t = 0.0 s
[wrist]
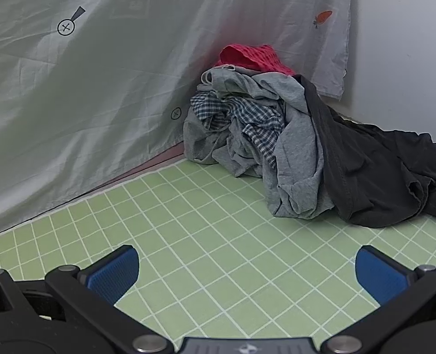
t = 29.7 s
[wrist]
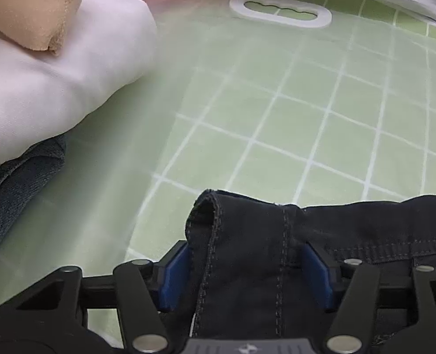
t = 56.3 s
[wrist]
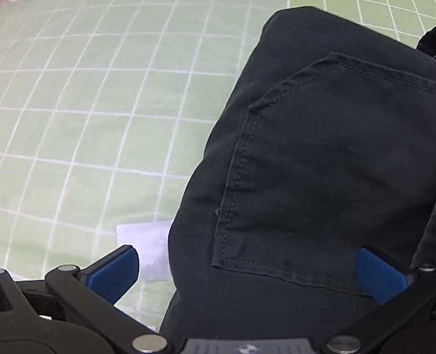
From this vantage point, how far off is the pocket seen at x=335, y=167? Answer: 15.7 cm
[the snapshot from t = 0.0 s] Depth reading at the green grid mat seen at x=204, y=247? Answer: 48.1 cm
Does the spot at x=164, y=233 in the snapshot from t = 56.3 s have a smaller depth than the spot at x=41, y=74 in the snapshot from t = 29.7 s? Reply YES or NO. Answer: NO
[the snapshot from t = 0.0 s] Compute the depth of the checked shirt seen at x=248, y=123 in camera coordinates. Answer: 54.7 cm
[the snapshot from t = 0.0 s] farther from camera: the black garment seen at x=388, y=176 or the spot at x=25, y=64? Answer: The black garment seen at x=388, y=176
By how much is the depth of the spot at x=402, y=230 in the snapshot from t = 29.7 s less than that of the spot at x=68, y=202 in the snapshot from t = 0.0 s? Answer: 41.9 cm
